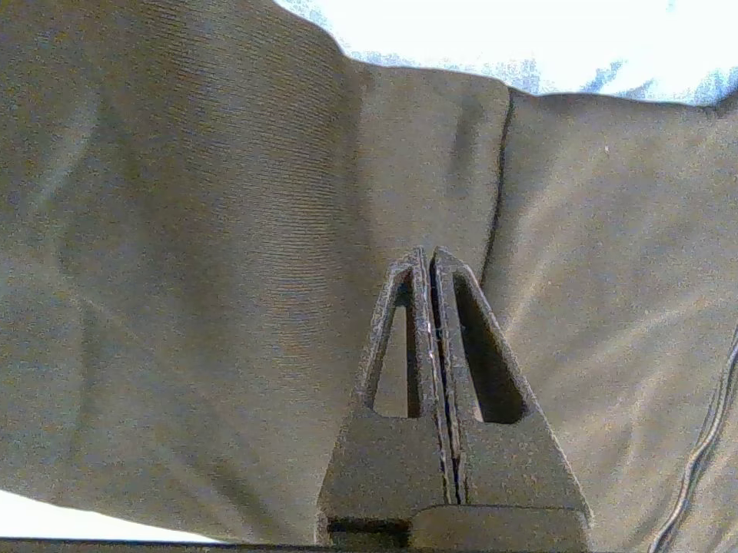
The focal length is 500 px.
dist point (289, 526) to point (347, 51)?
A) 7.7 inches
B) 3.9 inches
Answer: A)
What depth would a depth sensor at the camera report for point (39, 82)?
A) 5.6 inches
B) 9.2 inches
Answer: A)
dist point (86, 334) to point (658, 502)?
A) 14.9 inches
B) 9.8 inches
Answer: A)
What is the distance between the camera and point (86, 334)?
A) 14.0 inches
B) 6.5 inches
Answer: B)
Out of point (289, 526) and point (125, 338), which is closer in?
A) point (125, 338)
B) point (289, 526)
Answer: A)
Please tell me whether point (658, 502) or point (347, 51) is farther from the camera.
A) point (658, 502)
B) point (347, 51)
Answer: A)
